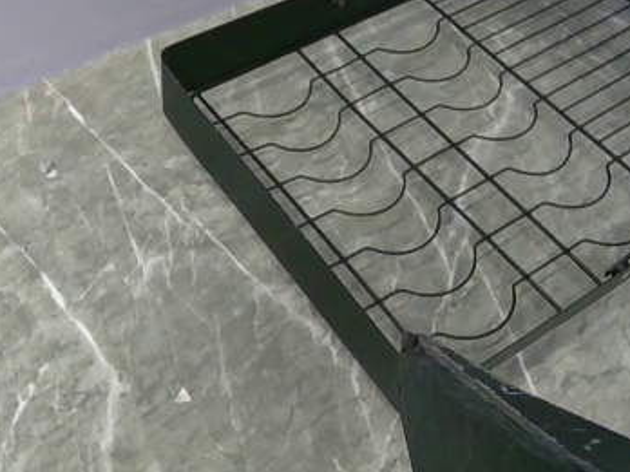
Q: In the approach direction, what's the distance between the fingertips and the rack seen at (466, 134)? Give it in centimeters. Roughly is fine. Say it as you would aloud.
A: Thirty-two centimetres
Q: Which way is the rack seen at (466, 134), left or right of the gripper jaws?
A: Right
